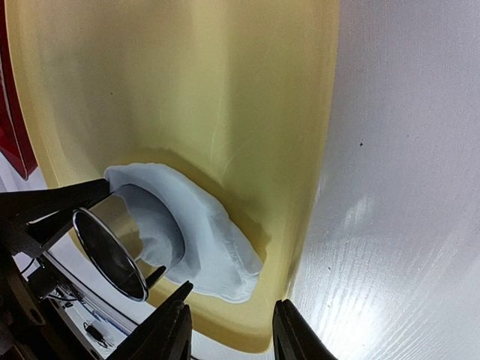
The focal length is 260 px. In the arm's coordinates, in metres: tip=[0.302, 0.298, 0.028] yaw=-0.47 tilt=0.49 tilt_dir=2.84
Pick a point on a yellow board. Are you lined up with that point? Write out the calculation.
Yellow board: at (212, 89)
Where the gripper would land: (264, 269)
Gap right in the picture ≈ -0.028 m
Gap up in the picture ≈ 0.075 m
Picture right, in the arm's axes = (cos(yaw), sin(yaw)) = (cos(-0.47), sin(-0.47)) = (0.892, -0.453)
Picture up, in the arm's axes = (-sin(yaw), cos(yaw)) = (0.453, 0.892)
Move = gap right × picture right + gap up × picture up = -0.028 × (0.892, -0.453) + 0.075 × (0.453, 0.892) = (0.009, 0.080) m
Target = tip + move = (0.302, 0.298) + (0.009, 0.080) = (0.311, 0.378) m
Length of the move = √(0.009² + 0.080²) = 0.081 m
Lined up (within 0.02 m)? 0.081 ≥ 0.02, so no
